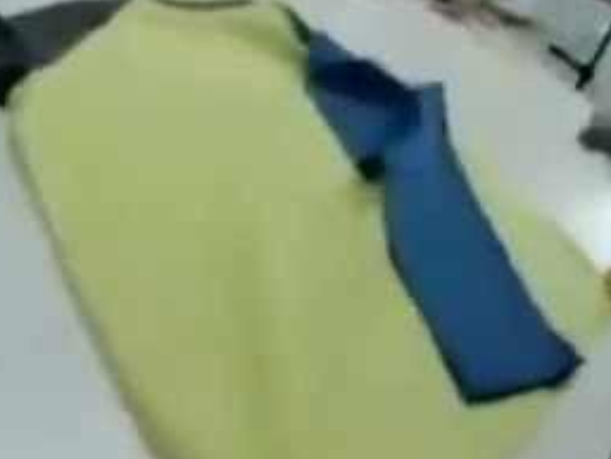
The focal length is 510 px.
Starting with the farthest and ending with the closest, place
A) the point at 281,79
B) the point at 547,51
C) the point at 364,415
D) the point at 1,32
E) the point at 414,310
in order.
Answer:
the point at 547,51
the point at 281,79
the point at 1,32
the point at 414,310
the point at 364,415

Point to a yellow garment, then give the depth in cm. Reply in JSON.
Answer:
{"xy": [234, 246], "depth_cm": 20.5}

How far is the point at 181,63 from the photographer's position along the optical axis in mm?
321

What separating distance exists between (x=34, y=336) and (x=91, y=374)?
0.023 meters

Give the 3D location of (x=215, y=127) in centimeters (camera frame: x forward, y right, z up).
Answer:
(27.2, -4.8, 5.7)

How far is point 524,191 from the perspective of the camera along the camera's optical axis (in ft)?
1.412

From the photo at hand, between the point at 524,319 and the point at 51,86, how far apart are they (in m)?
0.283

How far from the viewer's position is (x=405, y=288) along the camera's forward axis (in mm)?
232

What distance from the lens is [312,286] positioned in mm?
206

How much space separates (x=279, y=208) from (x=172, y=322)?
0.300 ft

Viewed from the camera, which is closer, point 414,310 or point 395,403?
point 395,403

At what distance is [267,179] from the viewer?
0.252 metres

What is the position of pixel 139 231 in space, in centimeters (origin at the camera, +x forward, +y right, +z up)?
(18.9, -6.4, 0.0)

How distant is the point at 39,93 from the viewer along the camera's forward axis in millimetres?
232

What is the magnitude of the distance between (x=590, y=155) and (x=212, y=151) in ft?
2.581

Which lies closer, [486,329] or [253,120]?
[486,329]

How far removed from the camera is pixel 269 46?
1.307 ft

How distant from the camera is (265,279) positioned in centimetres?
19.7
